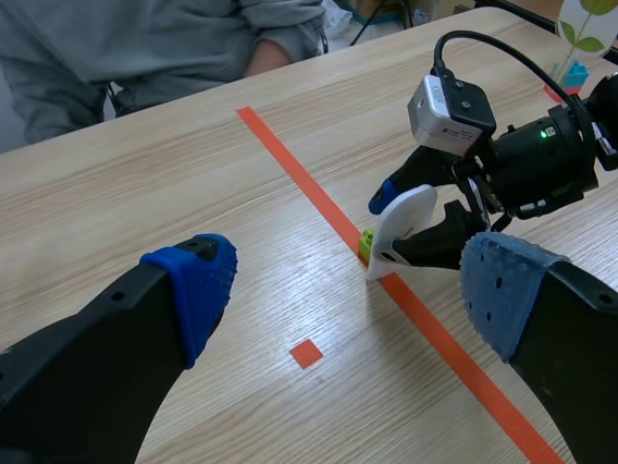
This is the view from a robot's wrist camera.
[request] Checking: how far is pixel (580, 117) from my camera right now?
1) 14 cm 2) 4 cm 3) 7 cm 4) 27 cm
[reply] 4
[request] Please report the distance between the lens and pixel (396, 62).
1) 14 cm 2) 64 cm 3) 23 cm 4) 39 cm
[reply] 2
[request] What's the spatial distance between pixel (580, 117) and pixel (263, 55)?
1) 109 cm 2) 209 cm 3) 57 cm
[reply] 3
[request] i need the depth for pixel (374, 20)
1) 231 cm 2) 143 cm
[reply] 1
